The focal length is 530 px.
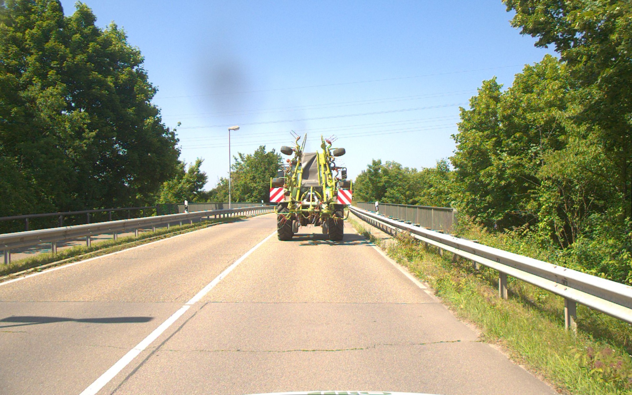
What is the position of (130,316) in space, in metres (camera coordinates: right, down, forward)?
(-2.32, 1.42, 6.48)

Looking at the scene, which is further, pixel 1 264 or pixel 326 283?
pixel 1 264

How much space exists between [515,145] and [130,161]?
20.2 m

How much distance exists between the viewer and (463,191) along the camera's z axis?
59.3ft

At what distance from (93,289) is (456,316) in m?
5.40

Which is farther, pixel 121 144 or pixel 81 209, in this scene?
pixel 121 144

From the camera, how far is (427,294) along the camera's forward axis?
8097 mm

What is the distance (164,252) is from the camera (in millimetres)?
13856

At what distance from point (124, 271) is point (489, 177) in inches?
460

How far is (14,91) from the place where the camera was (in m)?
23.4

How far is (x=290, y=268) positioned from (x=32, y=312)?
5.17 m

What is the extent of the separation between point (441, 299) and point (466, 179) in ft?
37.1

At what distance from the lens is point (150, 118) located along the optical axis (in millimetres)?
28798

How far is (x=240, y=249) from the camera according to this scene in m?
15.0

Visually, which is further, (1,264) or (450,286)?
(1,264)

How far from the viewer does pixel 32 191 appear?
2065 centimetres

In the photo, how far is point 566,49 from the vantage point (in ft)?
31.0

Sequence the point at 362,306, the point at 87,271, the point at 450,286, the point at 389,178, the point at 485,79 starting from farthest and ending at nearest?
the point at 389,178, the point at 485,79, the point at 87,271, the point at 450,286, the point at 362,306

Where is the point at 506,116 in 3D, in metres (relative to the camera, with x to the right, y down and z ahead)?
(6.11, -2.45, 17.56)

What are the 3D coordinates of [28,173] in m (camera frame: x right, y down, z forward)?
(-11.74, -0.80, 21.30)

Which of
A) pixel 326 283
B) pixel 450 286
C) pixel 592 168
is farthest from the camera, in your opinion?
pixel 592 168

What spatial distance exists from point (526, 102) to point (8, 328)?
631 inches

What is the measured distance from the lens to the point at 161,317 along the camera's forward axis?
643cm
